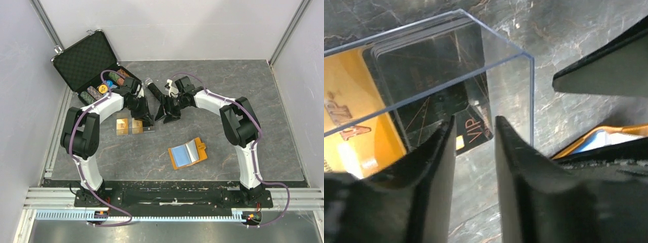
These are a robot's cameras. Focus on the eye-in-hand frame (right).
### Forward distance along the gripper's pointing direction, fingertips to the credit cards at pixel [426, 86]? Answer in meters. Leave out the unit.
0.014

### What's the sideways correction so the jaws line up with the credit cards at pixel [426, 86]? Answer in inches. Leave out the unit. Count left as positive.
+1.0

